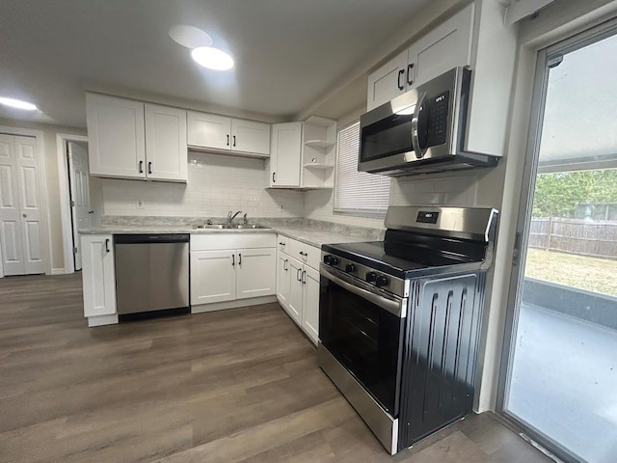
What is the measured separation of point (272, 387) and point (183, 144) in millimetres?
2619

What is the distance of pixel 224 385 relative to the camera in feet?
5.85

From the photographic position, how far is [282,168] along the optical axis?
10.9 feet

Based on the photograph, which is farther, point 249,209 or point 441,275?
point 249,209

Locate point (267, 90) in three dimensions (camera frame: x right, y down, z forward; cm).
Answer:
(-41, -140, 266)

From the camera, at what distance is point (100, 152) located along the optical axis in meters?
2.70

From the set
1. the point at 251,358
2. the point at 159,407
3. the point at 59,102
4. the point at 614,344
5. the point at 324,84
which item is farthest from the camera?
the point at 59,102

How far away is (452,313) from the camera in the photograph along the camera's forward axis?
54.2 inches

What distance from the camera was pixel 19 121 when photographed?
3809 mm

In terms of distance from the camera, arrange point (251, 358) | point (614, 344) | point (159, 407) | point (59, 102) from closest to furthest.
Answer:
point (614, 344) → point (159, 407) → point (251, 358) → point (59, 102)

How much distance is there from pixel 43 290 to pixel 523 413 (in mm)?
5035

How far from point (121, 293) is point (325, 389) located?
215cm

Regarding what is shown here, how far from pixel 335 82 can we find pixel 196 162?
77.2 inches

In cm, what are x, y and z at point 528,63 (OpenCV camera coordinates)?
(115, -88, 140)

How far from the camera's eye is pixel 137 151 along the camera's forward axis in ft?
9.27

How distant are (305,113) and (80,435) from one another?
3.19 m

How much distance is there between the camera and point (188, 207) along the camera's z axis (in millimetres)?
3387

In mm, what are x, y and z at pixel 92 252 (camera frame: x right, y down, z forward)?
(-1994, 191, 2469)

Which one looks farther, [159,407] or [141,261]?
[141,261]

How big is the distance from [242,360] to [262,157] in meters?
2.48

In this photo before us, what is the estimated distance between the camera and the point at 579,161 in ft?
4.22

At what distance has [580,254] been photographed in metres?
1.28
